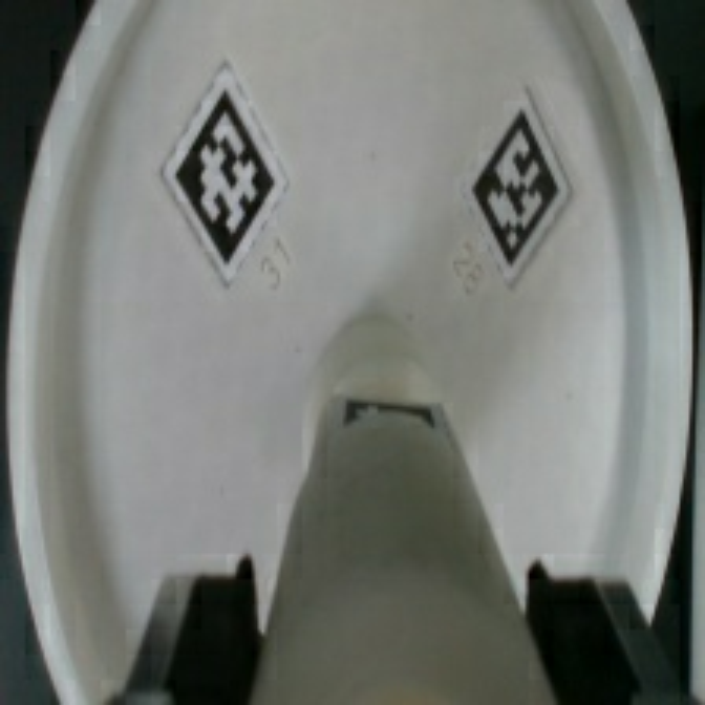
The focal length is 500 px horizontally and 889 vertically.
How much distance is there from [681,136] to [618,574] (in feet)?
0.29

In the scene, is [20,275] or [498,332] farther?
[498,332]

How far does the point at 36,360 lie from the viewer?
13.9 centimetres

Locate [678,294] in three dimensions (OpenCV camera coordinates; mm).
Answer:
(106, -10, 164)

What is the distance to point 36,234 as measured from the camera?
0.14 metres

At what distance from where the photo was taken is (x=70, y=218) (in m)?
0.14

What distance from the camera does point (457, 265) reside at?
0.16 m

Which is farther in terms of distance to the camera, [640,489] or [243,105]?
[640,489]

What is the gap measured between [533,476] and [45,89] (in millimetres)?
165

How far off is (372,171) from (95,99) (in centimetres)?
7.8

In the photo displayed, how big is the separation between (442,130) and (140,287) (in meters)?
0.09

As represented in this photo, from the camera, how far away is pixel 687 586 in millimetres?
186

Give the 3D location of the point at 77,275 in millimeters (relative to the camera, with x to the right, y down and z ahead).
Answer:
(-80, -12, 143)

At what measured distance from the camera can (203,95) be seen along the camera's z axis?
14.1 cm

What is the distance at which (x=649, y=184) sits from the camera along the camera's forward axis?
161mm

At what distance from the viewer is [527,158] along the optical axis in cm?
15.7

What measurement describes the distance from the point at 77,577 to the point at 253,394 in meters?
0.06

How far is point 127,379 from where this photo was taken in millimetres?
149

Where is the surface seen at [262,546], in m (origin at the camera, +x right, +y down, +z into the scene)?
(-0.031, 0.037, 0.163)

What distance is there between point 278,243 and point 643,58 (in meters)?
0.11
